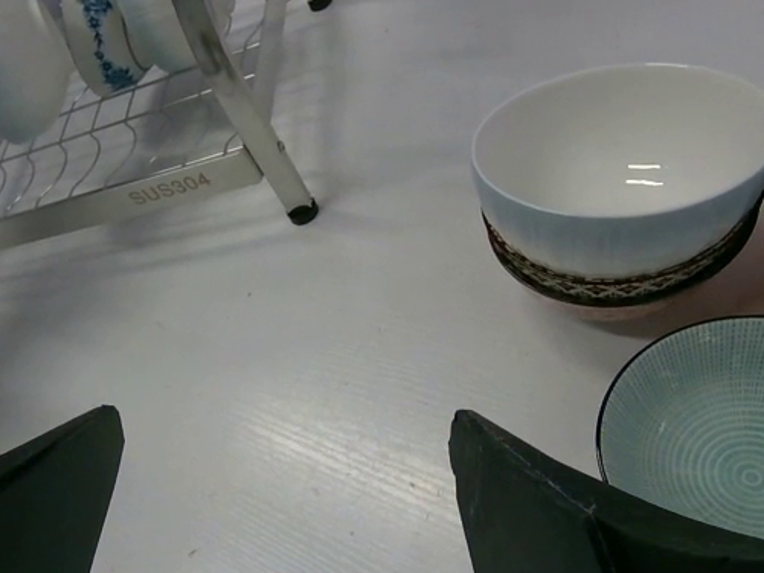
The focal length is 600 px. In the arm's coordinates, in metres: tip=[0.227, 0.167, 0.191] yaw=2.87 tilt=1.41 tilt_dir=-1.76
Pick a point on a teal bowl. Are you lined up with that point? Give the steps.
Teal bowl: at (690, 415)
Spot straight below the gripper: (451, 556)
Error right in the image ≈ 0.115 m
Error up in the image ≈ 0.046 m
Image right, in the arm's axes = (cos(yaw), sin(yaw)) = (cos(2.87), sin(2.87)) = (-0.963, 0.268)
Image up, in the arm's axes = (-sin(yaw), cos(yaw)) = (-0.268, -0.963)
Move = error right * image right + error up * image up = 0.115 * (-0.963, 0.268) + 0.046 * (-0.268, -0.963) = (-0.123, -0.013) m
New position = tip + move = (0.227, 0.167) + (-0.123, -0.013) = (0.104, 0.154) m
Distance to move = sqrt((-0.123)^2 + (-0.013)^2) = 0.124 m
Lined up (within 0.02 m)? 0.124 >= 0.02, so no
